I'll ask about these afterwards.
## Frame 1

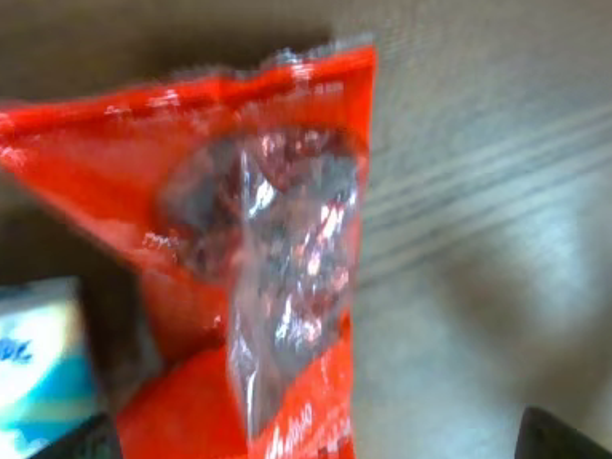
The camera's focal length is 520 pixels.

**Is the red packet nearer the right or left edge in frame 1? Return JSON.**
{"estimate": "left"}

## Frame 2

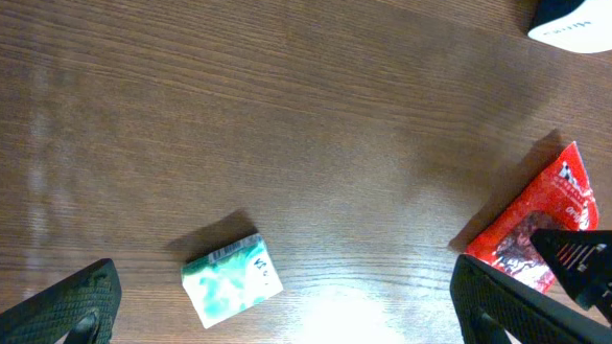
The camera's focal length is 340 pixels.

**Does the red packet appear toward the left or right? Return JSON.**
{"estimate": "right"}

